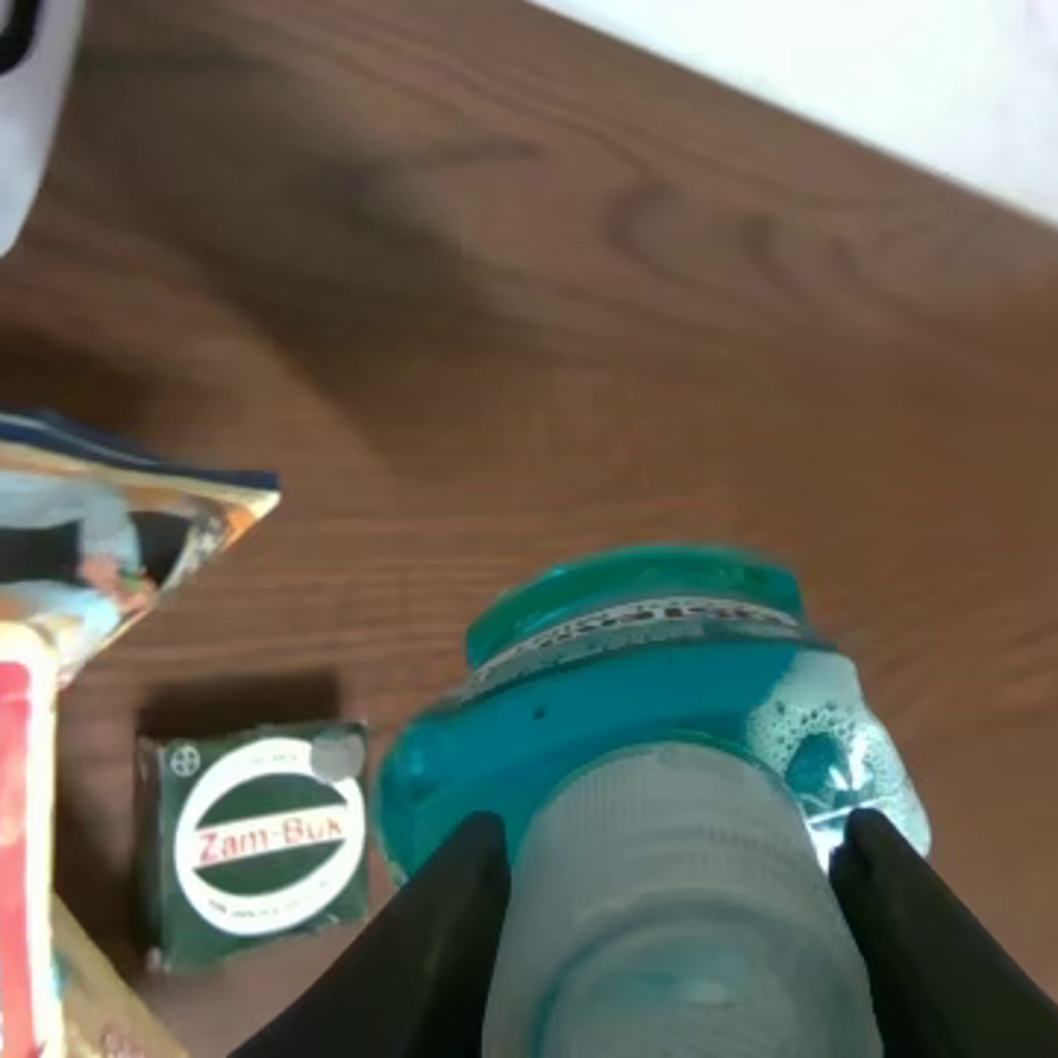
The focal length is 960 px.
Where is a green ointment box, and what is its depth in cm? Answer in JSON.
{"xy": [254, 821], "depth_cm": 27.8}
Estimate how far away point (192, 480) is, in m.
0.24
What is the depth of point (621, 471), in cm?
41.7
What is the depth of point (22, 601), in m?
0.19
